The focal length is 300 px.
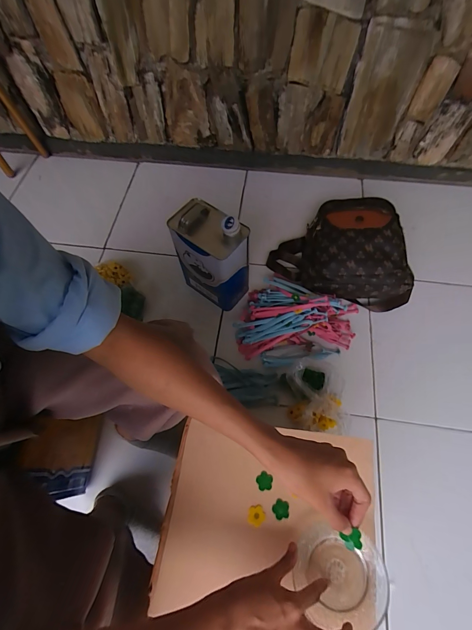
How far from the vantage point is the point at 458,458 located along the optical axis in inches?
25.69

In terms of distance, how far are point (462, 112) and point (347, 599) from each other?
1.10 m

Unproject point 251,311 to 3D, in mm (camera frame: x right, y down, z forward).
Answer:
(39, -9, 760)

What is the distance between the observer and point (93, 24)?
0.74m

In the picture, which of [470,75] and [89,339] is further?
[470,75]

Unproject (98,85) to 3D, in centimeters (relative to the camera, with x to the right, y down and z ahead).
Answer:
(-39.6, -65.9, 85.9)

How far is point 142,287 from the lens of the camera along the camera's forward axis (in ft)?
2.76

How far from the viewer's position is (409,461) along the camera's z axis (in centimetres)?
66.7

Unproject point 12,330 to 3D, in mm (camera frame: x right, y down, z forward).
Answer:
(-197, 14, 264)

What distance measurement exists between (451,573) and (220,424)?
64.5 centimetres

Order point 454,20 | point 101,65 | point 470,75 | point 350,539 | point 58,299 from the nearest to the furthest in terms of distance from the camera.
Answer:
point 58,299 < point 350,539 < point 454,20 < point 470,75 < point 101,65

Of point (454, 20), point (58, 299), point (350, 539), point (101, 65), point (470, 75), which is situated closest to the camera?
point (58, 299)

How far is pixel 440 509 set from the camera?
2.072 feet

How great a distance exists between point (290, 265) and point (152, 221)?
641 millimetres

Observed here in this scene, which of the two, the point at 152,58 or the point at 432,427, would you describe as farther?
the point at 152,58

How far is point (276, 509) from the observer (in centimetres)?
41.6

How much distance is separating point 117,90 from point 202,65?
266 millimetres

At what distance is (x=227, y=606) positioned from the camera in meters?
0.31

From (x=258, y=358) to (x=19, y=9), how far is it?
3.395 ft

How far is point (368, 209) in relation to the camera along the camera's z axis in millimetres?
752

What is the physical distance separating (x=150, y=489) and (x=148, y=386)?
43.3 centimetres

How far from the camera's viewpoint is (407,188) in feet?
3.25

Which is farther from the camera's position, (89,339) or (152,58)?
(152,58)
